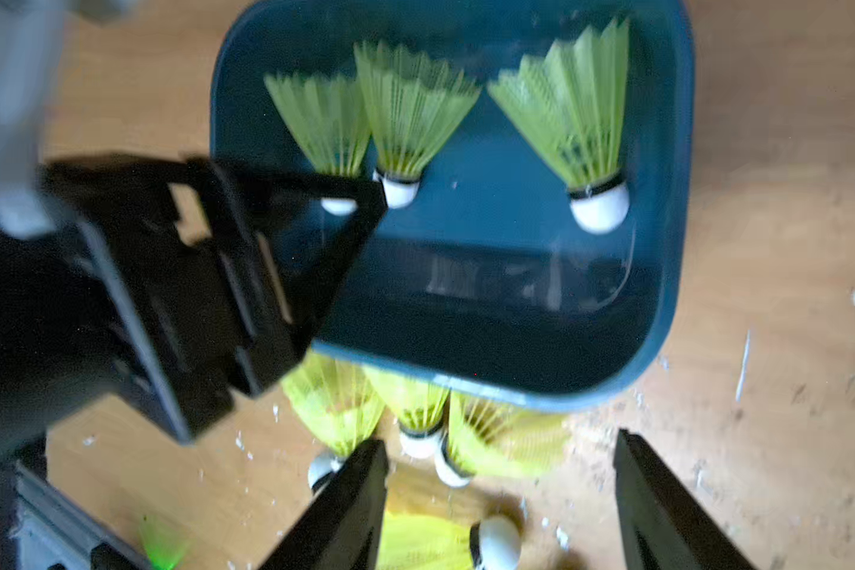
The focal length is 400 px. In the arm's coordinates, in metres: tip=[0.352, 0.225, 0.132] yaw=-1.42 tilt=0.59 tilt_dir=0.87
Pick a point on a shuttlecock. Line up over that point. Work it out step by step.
Shuttlecock: at (421, 96)
Going straight down, the gripper lands at: (581, 336)
Offset right in the image ≈ -0.073 m
Offset up in the image ≈ 0.110 m
Image right, in the arm's axes = (cos(yaw), sin(yaw)) = (cos(-1.42), sin(-1.42)) = (0.150, -0.989)
Image up, in the arm's axes = (-sin(yaw), cos(yaw)) = (0.989, 0.150)
Move = offset right × image right + offset up × image up = -0.073 × (0.150, -0.989) + 0.110 × (0.989, 0.150) = (0.098, 0.089) m
Goal = tip + move = (0.352, 0.225) + (0.098, 0.089) = (0.450, 0.314) m
Distance to move = √(0.098² + 0.089²) = 0.132 m
Already lined up (within 0.02 m)? 0.132 ≥ 0.02, so no
